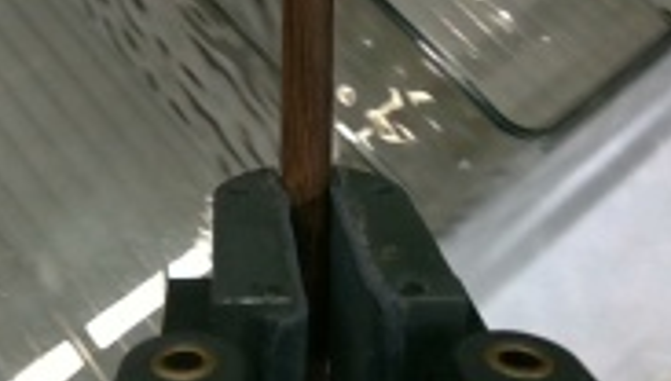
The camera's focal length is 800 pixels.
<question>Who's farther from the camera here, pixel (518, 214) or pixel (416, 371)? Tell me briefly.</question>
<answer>Looks like pixel (518, 214).</answer>
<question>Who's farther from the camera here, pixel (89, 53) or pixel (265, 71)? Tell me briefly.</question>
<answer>Looks like pixel (89, 53).</answer>
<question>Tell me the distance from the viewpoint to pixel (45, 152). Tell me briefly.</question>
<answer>24.6 centimeters, roughly.</answer>
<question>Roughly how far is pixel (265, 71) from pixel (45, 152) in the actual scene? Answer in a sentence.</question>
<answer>I get 9.2 centimeters.</answer>
